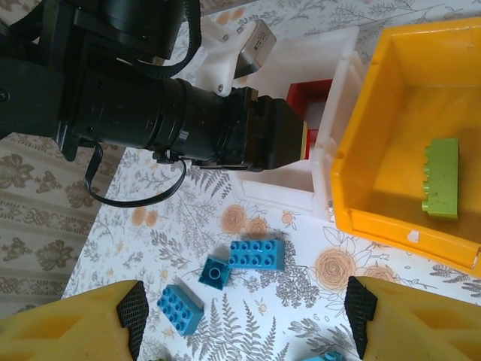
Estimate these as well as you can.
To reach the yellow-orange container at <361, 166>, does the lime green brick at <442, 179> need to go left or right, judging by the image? Left.
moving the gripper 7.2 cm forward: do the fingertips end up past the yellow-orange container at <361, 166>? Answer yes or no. No.
